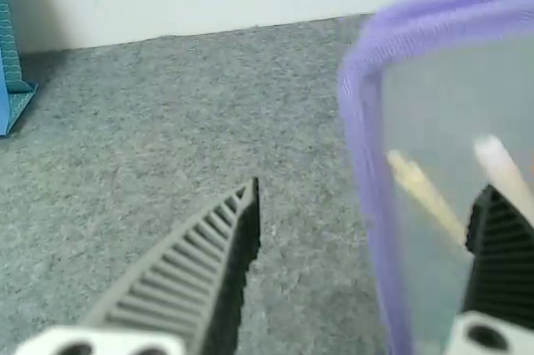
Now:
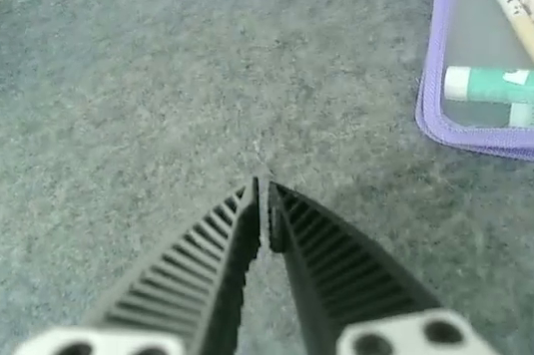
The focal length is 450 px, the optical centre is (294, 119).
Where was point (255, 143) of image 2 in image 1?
[272, 227]
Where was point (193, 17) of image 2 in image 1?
[243, 107]
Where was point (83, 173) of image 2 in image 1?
[116, 213]
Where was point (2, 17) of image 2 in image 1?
[79, 62]
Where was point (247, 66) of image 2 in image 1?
[280, 161]
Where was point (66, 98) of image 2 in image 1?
[116, 145]
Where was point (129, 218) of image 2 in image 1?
hidden
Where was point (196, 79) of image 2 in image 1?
[234, 159]
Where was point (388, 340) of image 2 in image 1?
on the gripper
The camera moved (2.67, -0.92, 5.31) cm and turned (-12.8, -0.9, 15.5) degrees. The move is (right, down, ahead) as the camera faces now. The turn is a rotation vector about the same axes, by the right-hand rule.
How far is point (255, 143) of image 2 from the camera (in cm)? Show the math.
Match in image 1: (272, 227)
Lens distortion: small
With the camera's turn undone = (272, 227) rotated by (12.8, 0.9, -15.5) degrees = (295, 127)
Disparity in x = 295 − 255 = 40 px
Pixels from centre = 295 − 294 = 1 px
Depth = (focal length × move right − pixels from centre × move ahead) ÷ disparity = (450 × 2.67 − 1 × 5.31) ÷ 40 = (1201.5 − 5.31) ÷ 40 = 1196.19 ÷ 40 = 29.9 cm
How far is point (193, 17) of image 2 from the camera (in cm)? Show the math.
Match in image 1: (243, 107)
Lens distortion: small
With the camera's turn undone = (243, 107) rotated by (12.8, 0.9, -15.5) degrees = (234, 19)
Disparity in x = 234 − 193 = 41 px
Pixels from centre = 234 − 294 = -60 px
Depth = (focal length × move right − pixels from centre × move ahead) ÷ disparity = (450 × 2.67 − (-60) × 5.31) ÷ 41 = (1201.5 − (-318.6)) ÷ 41 = 1520.1 ÷ 41 = 37.1 cm
